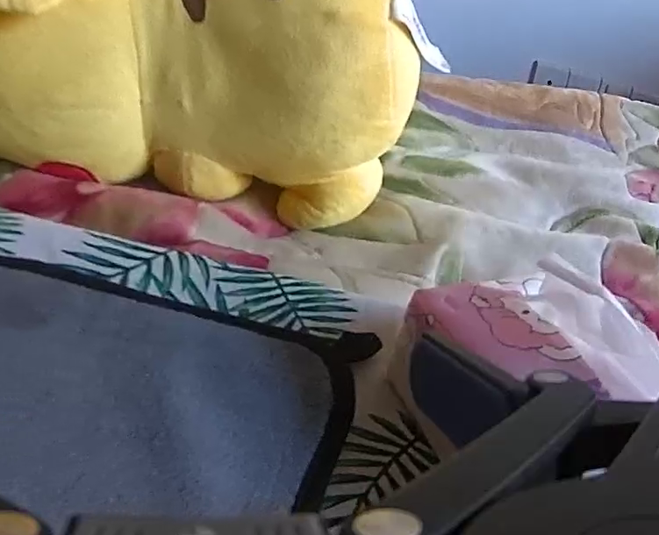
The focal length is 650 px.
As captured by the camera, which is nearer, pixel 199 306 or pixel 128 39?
pixel 199 306

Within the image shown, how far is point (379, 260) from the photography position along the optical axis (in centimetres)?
44.9

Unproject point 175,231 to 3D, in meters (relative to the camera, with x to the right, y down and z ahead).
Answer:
(-0.101, -0.024, 0.419)

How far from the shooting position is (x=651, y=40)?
4.335 ft

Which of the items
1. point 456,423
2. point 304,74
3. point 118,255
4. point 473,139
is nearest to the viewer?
point 456,423

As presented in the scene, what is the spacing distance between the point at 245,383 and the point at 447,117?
1.408 feet

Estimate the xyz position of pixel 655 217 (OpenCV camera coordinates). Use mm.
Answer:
(310, -37, 558)

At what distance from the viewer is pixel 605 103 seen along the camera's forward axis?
0.697 m

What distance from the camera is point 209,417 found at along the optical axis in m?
0.273

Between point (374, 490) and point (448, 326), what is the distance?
0.254 feet

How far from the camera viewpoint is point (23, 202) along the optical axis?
1.365 ft

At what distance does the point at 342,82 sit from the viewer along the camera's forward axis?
41.3 cm

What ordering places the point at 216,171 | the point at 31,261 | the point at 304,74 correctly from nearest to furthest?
the point at 31,261 < the point at 304,74 < the point at 216,171

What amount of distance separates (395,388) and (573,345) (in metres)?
0.091

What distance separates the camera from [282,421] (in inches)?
11.04

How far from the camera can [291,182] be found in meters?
0.464

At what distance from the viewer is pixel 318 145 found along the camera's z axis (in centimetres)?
43.4

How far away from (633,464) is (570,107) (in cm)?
68.4

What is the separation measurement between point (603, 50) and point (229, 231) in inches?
49.20

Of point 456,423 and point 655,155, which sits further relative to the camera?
point 655,155

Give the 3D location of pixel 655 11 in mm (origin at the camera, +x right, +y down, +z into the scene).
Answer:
(781, -545, 1281)

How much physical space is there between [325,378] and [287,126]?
192 millimetres

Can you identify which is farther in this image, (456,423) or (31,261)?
(31,261)
